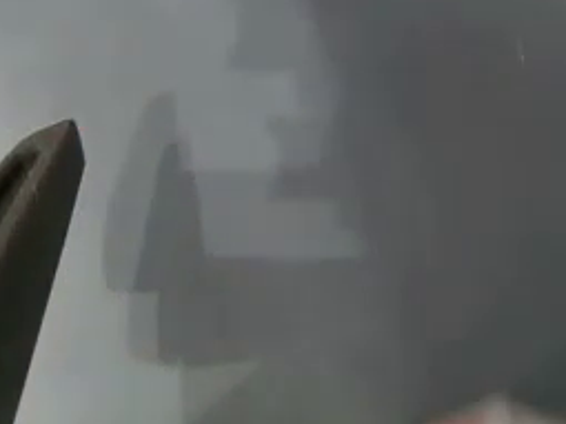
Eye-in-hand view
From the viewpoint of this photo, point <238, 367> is 8.4 inches away.
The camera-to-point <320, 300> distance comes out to 8.7 inches.
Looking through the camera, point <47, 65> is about 7.8 inches away.
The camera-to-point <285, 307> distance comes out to 8.6 inches.
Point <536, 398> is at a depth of 9.5 inches.
